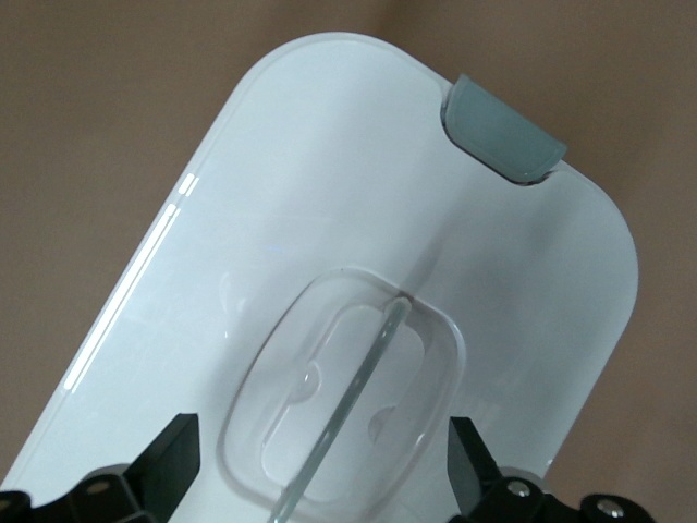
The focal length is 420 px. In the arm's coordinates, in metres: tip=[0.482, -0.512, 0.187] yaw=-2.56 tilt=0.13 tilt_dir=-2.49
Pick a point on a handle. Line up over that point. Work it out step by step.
Handle: pixel (351, 398)
Spot straight below the gripper: (319, 382)
Gap right in the image ≈ 0.016 m
Gap up in the image ≈ -0.008 m
Image right, in the arm's axes = (cos(yaw), sin(yaw)) = (cos(-2.56), sin(-2.56)) = (-0.836, -0.549)
Image up, in the arm's axes = (-sin(yaw), cos(yaw)) = (0.549, -0.836)
Move = gap right * image right + gap up * image up = 0.016 * (-0.836, -0.549) + (-0.008) * (0.549, -0.836) = (-0.018, -0.002) m
New position = tip + move = (0.482, -0.512) + (-0.018, -0.002) = (0.464, -0.514) m
Distance to move = sqrt((-0.018)^2 + (-0.002)^2) = 0.018 m
Already lined up (within 0.02 m)? 0.018 < 0.02, so yes
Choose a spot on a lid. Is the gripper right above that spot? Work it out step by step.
Lid: pixel (328, 196)
Spot straight below the gripper: (319, 382)
Gap right in the image ≈ 0.007 m
Gap up in the image ≈ 0.093 m
Image right, in the arm's axes = (cos(yaw), sin(yaw)) = (cos(-2.56), sin(-2.56)) = (-0.836, -0.549)
Image up, in the arm's axes = (-sin(yaw), cos(yaw)) = (0.549, -0.836)
Move = gap right * image right + gap up * image up = 0.007 * (-0.836, -0.549) + 0.093 * (0.549, -0.836) = (0.045, -0.082) m
New position = tip + move = (0.482, -0.512) + (0.045, -0.082) = (0.527, -0.594) m
Distance to move = sqrt(0.045^2 + (-0.082)^2) = 0.094 m
Lined up (within 0.02 m)? 0.094 >= 0.02, so no
